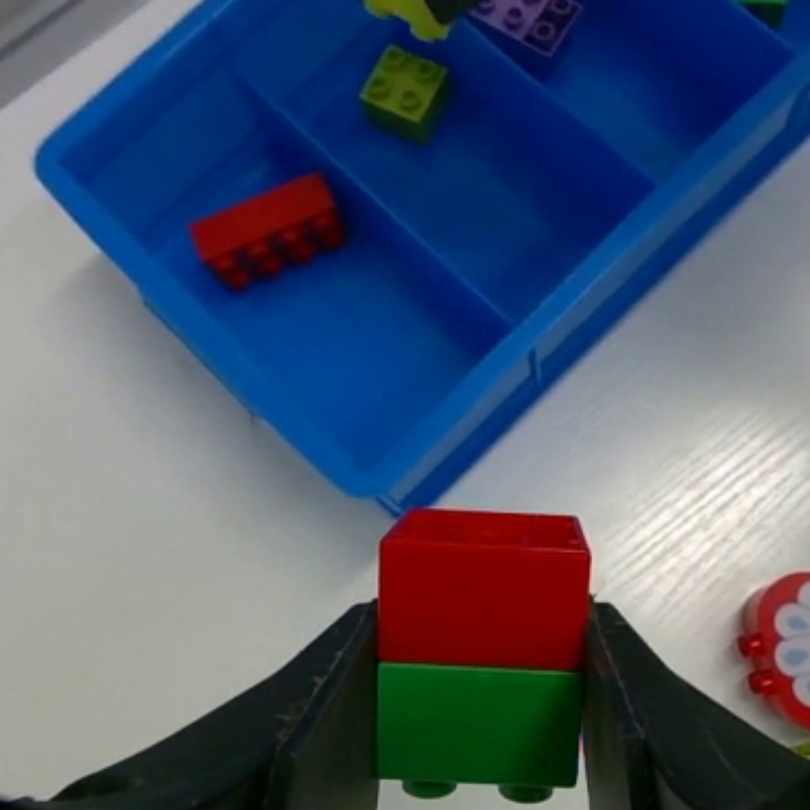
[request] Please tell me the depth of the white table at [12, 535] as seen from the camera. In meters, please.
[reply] 0.392m
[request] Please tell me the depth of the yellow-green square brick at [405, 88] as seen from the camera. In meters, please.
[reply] 0.394m
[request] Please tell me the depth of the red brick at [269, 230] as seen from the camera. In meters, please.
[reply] 0.372m
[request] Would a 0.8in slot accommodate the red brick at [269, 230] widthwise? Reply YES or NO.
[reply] NO
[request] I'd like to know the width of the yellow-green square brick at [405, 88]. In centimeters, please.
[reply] 3.5cm
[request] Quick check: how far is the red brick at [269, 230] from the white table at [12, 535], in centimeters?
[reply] 18.4cm
